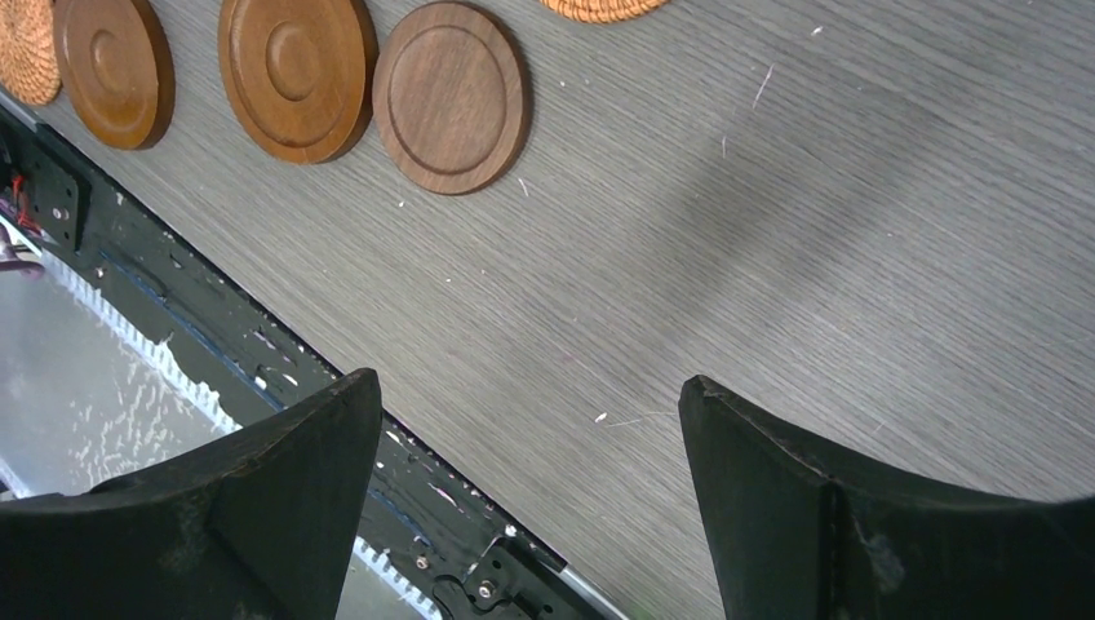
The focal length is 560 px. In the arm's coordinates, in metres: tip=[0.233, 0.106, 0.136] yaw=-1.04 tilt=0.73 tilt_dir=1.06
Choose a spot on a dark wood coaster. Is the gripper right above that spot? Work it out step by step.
Dark wood coaster: at (453, 87)
Spot straight below the gripper: (646, 289)
Gap right in the picture ≈ -0.097 m
Gap up in the picture ≈ 0.093 m
Picture right, in the arm's axes = (cos(yaw), sin(yaw)) = (cos(-1.04), sin(-1.04)) = (0.506, -0.862)
Picture up, in the arm's axes = (-sin(yaw), cos(yaw)) = (0.862, 0.506)
Move = gap right × picture right + gap up × picture up = -0.097 × (0.506, -0.862) + 0.093 × (0.862, 0.506) = (0.031, 0.131) m
Goal = tip + move = (0.233, 0.106) + (0.031, 0.131) = (0.264, 0.237) m
Distance to move = √(0.031² + 0.131²) = 0.135 m
Lined up (within 0.02 m)? 0.135 ≥ 0.02, so no
